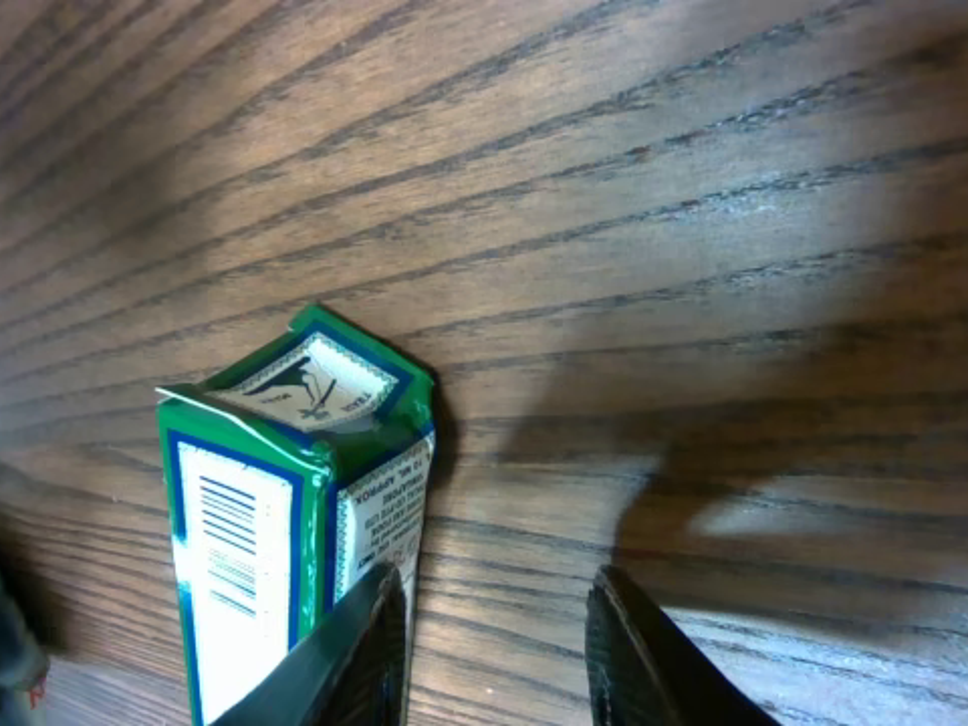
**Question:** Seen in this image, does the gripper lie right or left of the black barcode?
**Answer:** Right.

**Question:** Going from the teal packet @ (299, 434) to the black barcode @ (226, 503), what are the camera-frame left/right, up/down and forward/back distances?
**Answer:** 1.1 cm to the left / 1.0 cm down / 0.4 cm forward.

